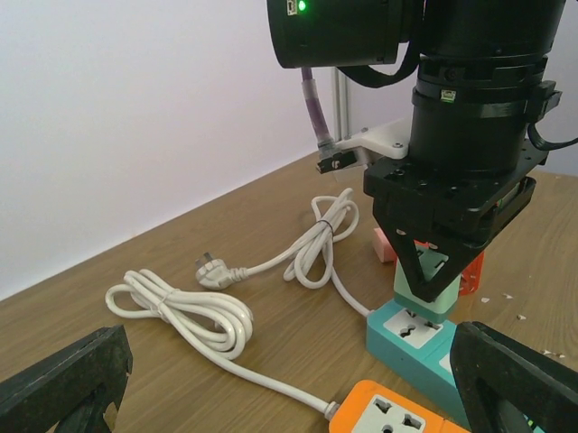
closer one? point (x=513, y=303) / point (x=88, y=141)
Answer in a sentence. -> Between point (x=513, y=303) and point (x=88, y=141), the one closer to the camera is point (x=513, y=303).
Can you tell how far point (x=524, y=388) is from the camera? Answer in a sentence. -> Along the camera's viewing axis, point (x=524, y=388) is 68 mm out.
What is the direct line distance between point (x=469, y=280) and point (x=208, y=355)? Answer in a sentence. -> A string stretched from point (x=469, y=280) to point (x=208, y=355) would measure 248 mm.
